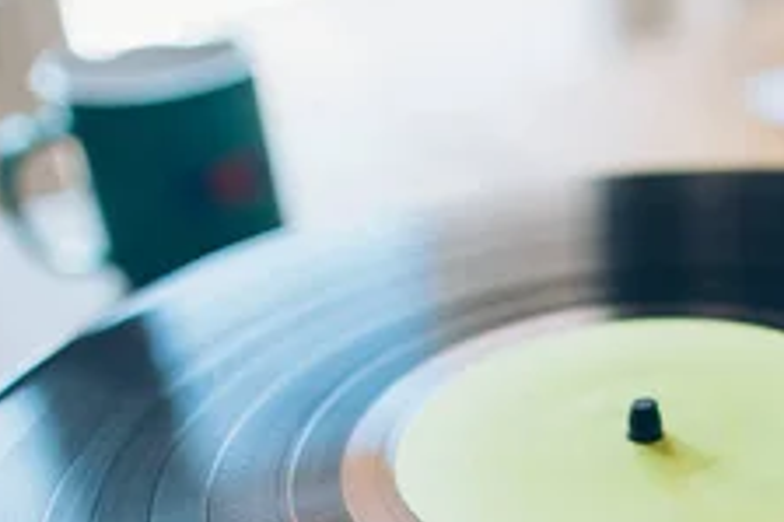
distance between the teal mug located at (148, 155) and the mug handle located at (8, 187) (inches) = 2.2
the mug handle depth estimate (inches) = 31.5
